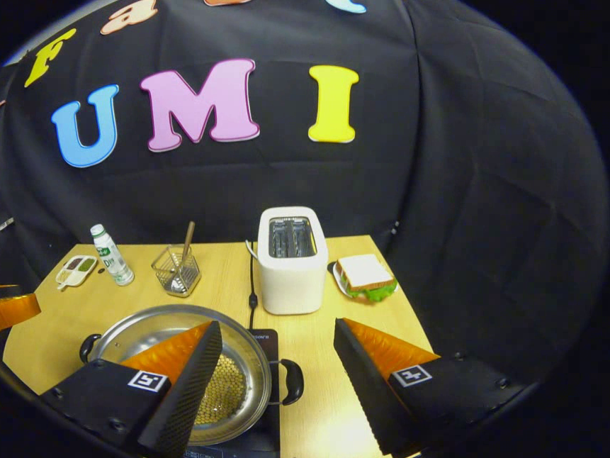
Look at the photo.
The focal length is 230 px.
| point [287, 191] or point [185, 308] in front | Point [185, 308] |
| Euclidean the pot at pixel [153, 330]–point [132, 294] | 10.9 inches |
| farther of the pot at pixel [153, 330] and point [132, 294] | Point [132, 294] |
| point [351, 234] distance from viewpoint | 36.6 inches |
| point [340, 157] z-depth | 29.0 inches |
